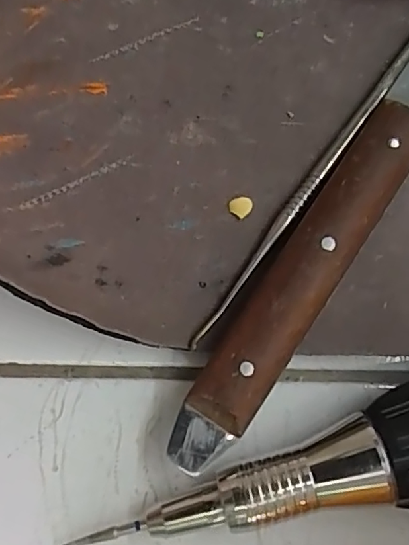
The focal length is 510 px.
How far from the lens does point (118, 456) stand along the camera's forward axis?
12.4cm

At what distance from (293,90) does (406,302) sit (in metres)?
0.064

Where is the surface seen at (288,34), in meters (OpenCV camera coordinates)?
(0.024, -0.069, 0.142)

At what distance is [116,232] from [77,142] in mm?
27

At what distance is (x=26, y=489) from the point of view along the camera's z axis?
0.122 meters

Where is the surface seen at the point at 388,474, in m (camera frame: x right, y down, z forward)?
(0.038, 0.041, 0.107)

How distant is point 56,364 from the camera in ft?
0.417

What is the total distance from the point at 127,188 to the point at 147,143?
0.013 m

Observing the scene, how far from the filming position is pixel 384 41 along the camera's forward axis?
141 mm

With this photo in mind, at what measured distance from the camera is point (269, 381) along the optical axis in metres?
0.112

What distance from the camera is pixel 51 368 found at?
12.7cm

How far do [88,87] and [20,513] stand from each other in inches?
4.15

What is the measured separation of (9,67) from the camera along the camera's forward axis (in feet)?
0.440

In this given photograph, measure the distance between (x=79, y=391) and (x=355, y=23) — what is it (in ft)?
0.411

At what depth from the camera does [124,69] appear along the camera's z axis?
13.6 cm

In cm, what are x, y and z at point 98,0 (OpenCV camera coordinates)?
(-3.0, -7.7, 13.9)

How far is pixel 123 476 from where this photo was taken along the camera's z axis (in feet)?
0.404

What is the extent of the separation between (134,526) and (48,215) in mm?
74
